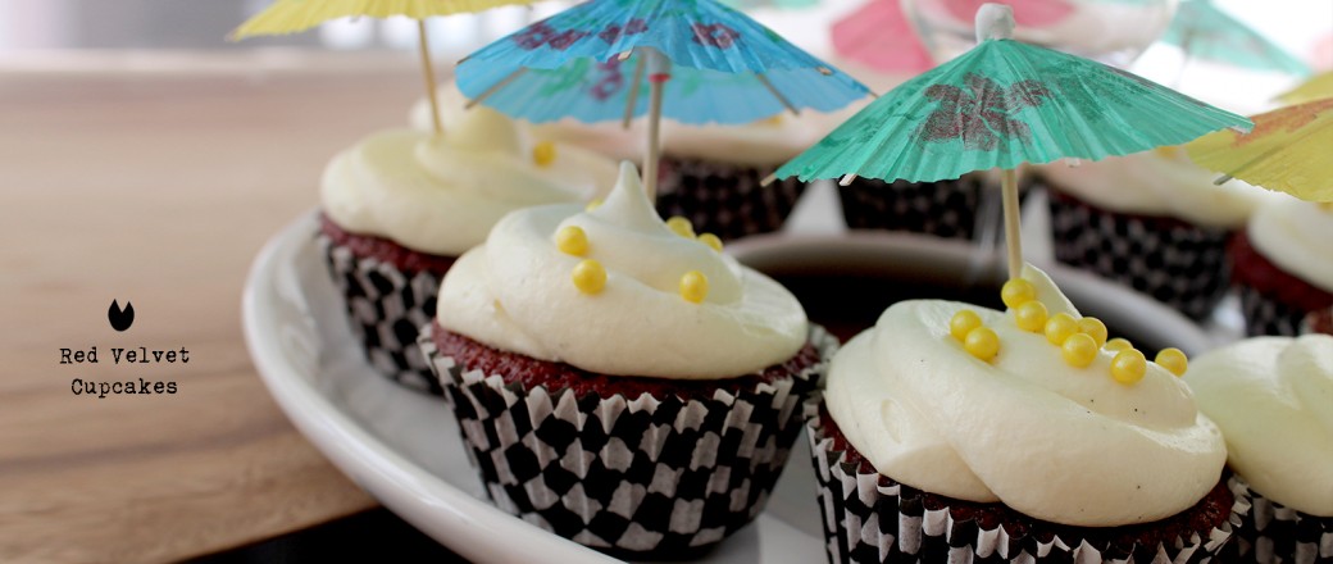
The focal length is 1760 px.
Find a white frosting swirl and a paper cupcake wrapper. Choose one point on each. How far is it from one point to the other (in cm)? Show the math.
White frosting swirl: pixel (1022, 419), depth ≈ 29.0 cm
Paper cupcake wrapper: pixel (1143, 254), depth ≈ 48.5 cm
Difference in the image plane ≈ 7.9 cm
Depth difference = 48.5 - 29.0 = 19.5 cm
Straight-line distance = √(difference in the image plane² + depth difference²) = √(7.9² + 19.5²) = 21.0 cm
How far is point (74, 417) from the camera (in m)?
0.353
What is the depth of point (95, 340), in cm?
38.5
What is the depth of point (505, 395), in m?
0.328
